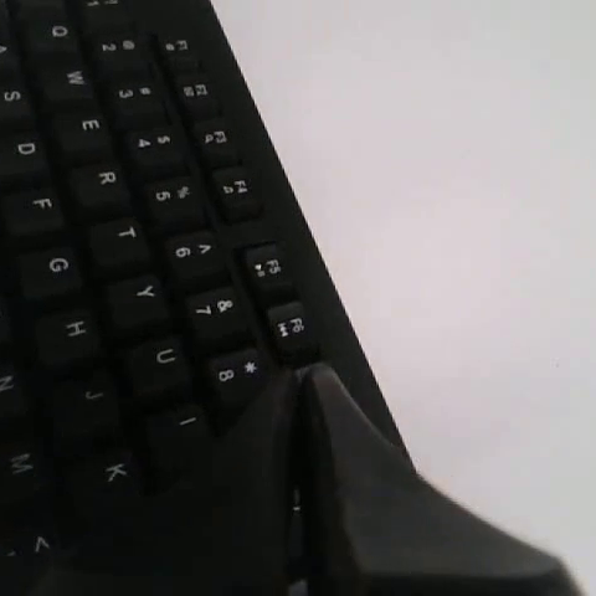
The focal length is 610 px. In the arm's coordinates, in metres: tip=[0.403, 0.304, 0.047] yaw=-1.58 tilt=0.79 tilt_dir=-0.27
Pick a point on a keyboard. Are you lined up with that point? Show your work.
Keyboard: pixel (111, 272)
Where the gripper would land, going straight down: (254, 465)
Gap right in the image ≈ -0.041 m
Gap up in the image ≈ 0.050 m
Image right, in the arm's axes = (cos(yaw), sin(yaw)) = (cos(-1.58), sin(-1.58)) = (-0.009, -1.000)
Image up, in the arm's axes = (-sin(yaw), cos(yaw)) = (1.000, -0.009)
Move = gap right · image right + gap up · image up = -0.041 · (-0.009, -1.000) + 0.050 · (1.000, -0.009) = (0.050, 0.041) m
Goal = tip + move = (0.403, 0.304) + (0.050, 0.041) = (0.453, 0.345) m
Length of the move = √(0.050² + 0.041²) = 0.065 m
Lined up (within 0.02 m)? 0.065 ≥ 0.02, so no
